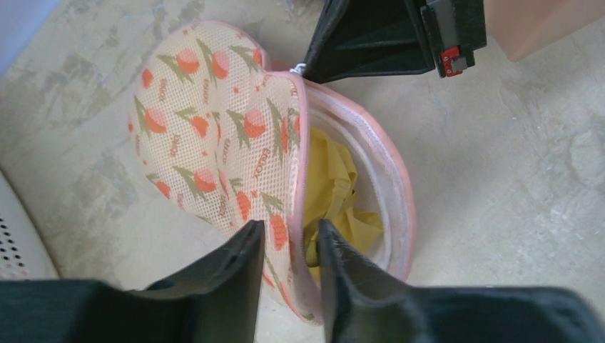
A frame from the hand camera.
For alignment with the laundry bag at (225,113), the direction of travel is left.
Along where the gripper points, the separation between its tips and the laundry bag at (225,113) is 126 mm.
